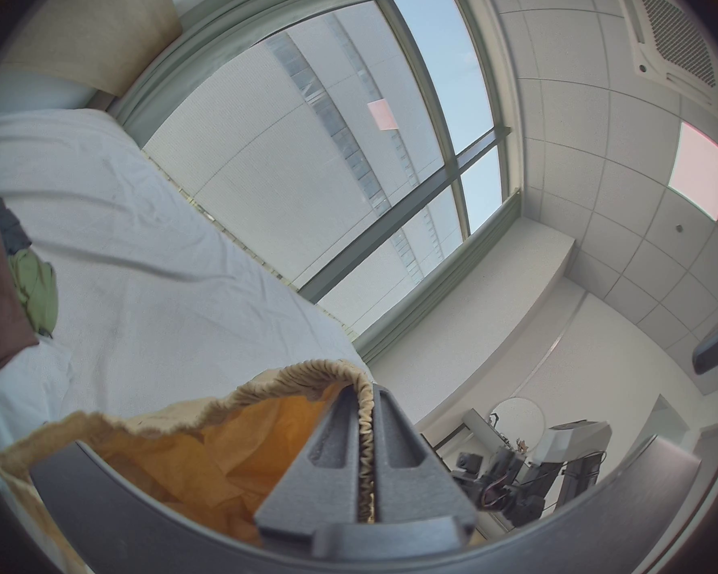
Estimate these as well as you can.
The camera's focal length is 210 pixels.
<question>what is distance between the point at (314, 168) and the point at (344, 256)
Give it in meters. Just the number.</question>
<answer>0.64</answer>
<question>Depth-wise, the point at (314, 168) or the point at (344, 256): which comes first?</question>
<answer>point at (314, 168)</answer>
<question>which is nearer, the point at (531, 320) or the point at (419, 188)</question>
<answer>point at (419, 188)</answer>
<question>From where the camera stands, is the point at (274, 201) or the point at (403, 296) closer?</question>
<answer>point at (274, 201)</answer>
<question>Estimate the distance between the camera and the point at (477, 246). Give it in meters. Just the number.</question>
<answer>2.00</answer>
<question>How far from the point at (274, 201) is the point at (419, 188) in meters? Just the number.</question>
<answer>1.12</answer>
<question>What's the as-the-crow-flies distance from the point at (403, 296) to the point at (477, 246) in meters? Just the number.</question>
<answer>0.97</answer>
